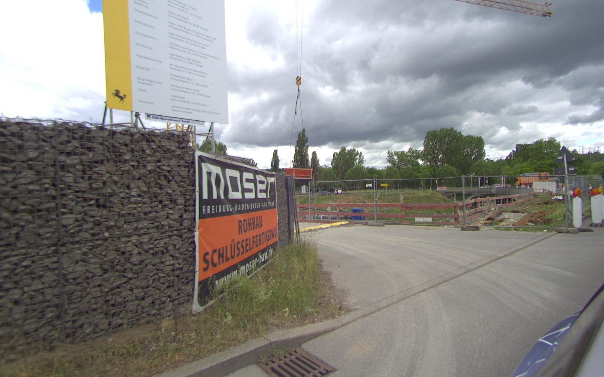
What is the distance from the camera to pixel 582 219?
13.8 m

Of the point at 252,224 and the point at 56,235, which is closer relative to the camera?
the point at 56,235

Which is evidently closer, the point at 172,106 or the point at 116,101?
the point at 116,101

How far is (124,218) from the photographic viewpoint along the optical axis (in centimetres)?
301

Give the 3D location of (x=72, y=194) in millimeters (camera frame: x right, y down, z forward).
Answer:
(-1965, 81, 2726)

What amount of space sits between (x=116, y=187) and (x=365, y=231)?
959cm

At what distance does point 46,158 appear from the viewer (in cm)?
262

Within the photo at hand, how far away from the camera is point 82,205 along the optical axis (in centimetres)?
277

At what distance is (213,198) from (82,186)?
52.2 inches

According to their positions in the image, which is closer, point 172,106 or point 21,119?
point 21,119

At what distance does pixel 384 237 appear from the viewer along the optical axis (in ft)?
32.8

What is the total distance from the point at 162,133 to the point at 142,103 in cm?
434

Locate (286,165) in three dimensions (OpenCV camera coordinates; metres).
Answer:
(-1.28, -2.02, 33.31)

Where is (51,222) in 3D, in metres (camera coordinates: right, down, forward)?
(-2.09, 0.31, 2.66)

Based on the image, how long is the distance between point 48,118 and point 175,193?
123cm

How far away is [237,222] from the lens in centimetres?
441

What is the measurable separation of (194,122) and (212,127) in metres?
0.94

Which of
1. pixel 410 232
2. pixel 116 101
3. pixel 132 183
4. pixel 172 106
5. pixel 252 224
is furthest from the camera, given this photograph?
pixel 410 232

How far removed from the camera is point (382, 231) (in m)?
11.4

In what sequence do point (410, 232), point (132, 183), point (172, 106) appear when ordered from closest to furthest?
point (132, 183), point (172, 106), point (410, 232)

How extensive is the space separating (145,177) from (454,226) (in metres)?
12.1

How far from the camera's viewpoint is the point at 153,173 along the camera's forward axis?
3.17 metres

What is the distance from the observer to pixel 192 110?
7.81 meters
